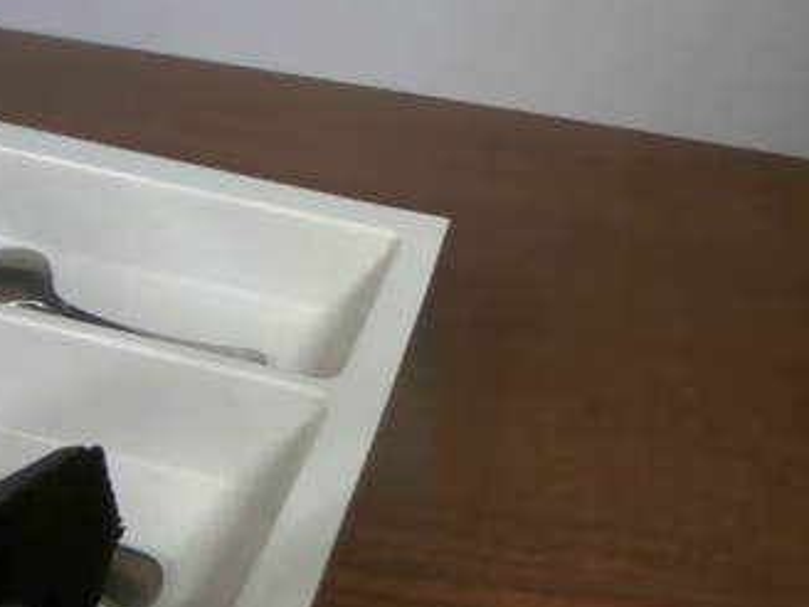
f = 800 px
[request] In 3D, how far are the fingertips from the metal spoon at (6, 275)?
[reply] 32.3 centimetres.
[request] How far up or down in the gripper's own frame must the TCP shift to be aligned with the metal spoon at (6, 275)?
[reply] 10.2 centimetres down.
